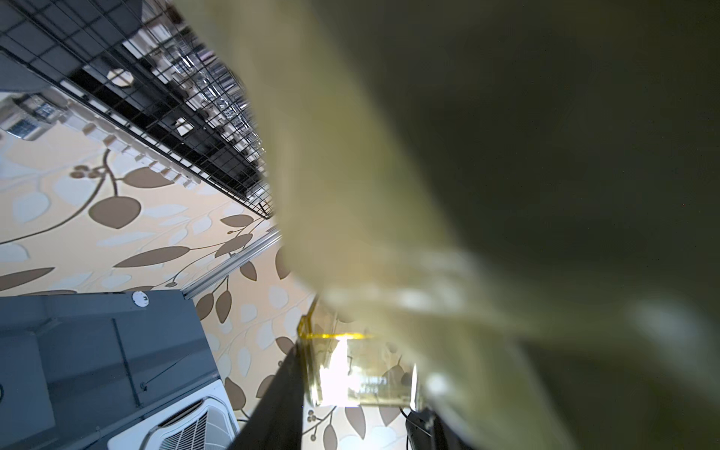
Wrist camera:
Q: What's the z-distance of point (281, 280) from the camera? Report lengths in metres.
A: about 0.93 m
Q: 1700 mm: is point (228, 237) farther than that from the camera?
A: no
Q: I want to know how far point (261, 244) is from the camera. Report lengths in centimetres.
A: about 94 cm
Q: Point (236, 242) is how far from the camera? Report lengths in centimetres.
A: about 88 cm
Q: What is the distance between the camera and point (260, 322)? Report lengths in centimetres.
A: about 92 cm
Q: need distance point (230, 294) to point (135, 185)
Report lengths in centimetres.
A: about 60 cm
